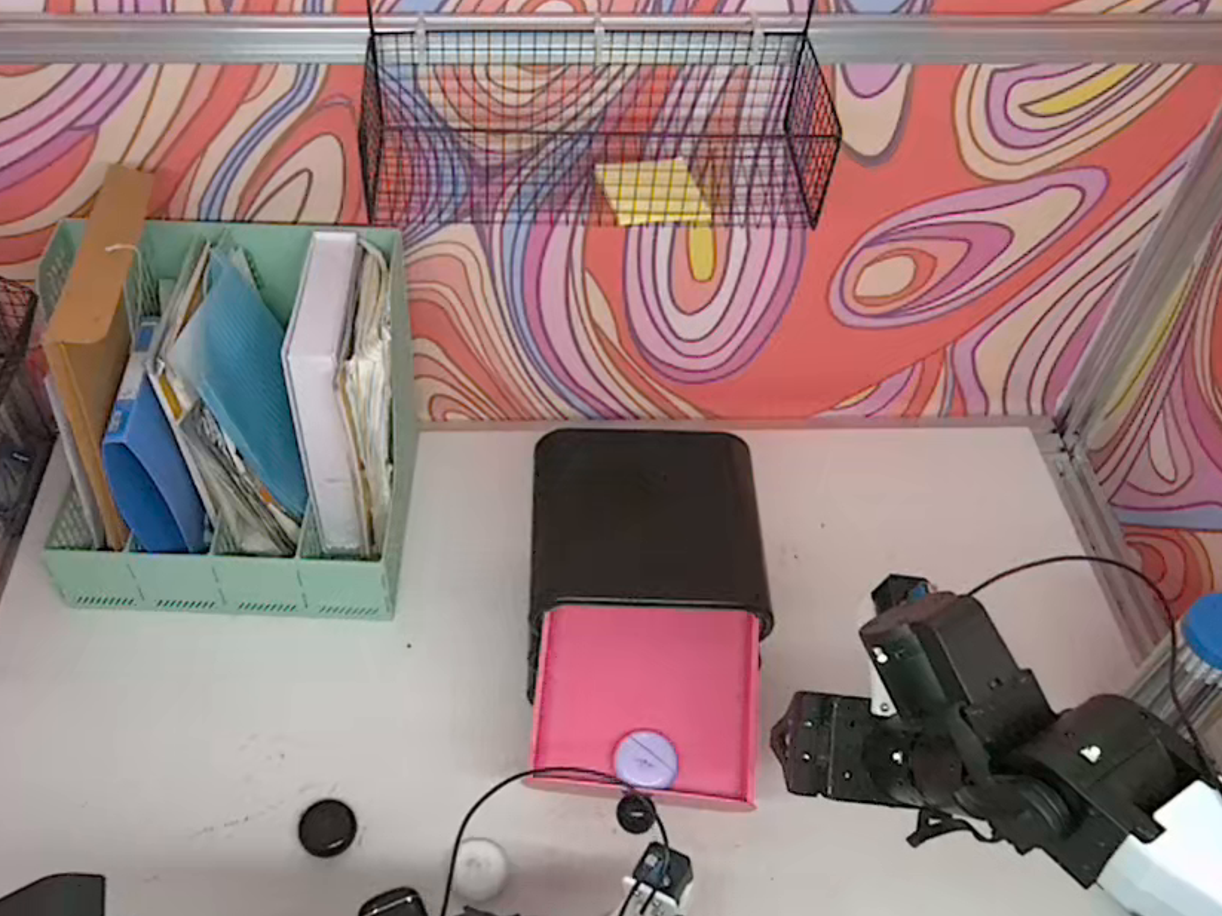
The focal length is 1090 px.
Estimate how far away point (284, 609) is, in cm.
105.1
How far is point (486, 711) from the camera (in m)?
1.00
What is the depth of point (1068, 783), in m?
0.51
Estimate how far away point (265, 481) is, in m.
1.00
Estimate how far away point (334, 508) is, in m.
1.04
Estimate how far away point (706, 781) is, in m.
0.85
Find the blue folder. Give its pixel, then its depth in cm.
(156, 493), 95.1 cm
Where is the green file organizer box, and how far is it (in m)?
(265, 469), 0.999 m
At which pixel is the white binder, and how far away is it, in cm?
(331, 502), 104.7 cm
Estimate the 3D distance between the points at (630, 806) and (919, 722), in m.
0.28
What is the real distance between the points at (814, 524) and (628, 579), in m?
0.33
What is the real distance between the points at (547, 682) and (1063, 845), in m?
0.42
